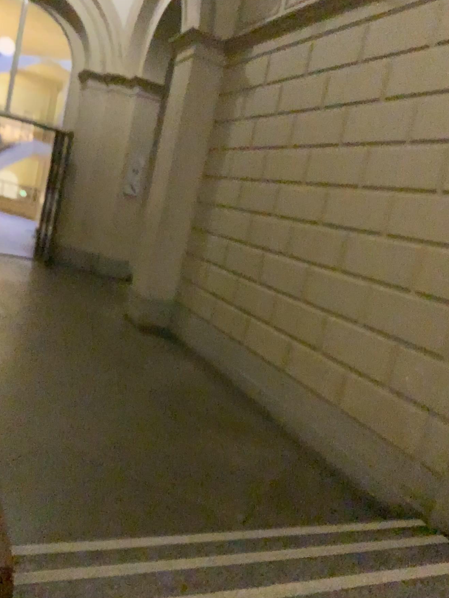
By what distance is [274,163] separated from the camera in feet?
14.8

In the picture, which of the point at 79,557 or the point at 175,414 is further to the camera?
the point at 175,414

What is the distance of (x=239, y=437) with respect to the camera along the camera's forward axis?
363 cm

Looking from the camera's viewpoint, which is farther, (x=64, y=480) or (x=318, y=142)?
(x=318, y=142)

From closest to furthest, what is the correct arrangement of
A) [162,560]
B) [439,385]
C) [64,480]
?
[162,560], [64,480], [439,385]

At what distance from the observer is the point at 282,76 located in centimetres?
456

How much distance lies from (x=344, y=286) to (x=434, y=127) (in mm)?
1082

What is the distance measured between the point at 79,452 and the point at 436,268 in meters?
2.11

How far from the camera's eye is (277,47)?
4691 mm

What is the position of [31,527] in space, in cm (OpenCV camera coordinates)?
(-75, 89, 217)

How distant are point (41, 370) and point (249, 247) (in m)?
1.94

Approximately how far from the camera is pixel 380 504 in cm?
295

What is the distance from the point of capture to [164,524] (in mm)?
2380

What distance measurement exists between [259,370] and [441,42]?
2.53 metres

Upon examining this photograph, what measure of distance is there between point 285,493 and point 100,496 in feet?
3.32

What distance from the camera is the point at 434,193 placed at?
298 cm

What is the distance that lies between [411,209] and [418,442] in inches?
50.3

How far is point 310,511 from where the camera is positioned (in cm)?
282

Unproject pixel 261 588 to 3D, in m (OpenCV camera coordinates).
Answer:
(0.10, 0.81, 1.55)

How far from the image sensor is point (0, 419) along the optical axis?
3.07 meters

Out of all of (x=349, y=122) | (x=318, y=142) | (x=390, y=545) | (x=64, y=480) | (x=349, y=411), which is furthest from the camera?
(x=318, y=142)

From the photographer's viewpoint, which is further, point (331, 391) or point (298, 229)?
point (298, 229)

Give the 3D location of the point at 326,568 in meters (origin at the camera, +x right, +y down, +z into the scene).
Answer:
(0.36, 0.95, 1.96)
